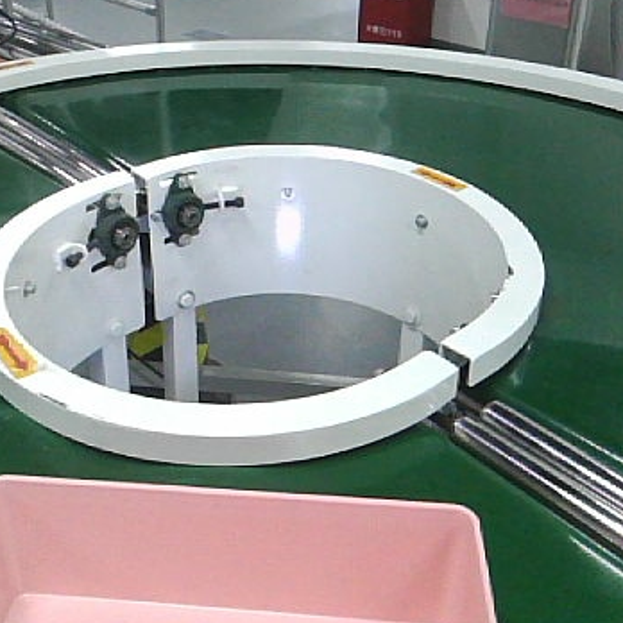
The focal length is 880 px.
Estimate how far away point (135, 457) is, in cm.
74.1
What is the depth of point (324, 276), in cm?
131.5
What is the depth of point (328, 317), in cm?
242.9
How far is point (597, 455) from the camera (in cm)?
77.4
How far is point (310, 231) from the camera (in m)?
1.283
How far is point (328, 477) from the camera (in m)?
0.732
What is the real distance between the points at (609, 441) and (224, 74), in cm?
112.6
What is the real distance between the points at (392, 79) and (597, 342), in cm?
89.3
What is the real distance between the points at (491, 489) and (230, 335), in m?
1.591
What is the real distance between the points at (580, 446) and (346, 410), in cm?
21.9
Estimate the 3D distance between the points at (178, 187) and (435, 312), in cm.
39.2
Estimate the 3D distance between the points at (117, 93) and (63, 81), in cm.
10.2
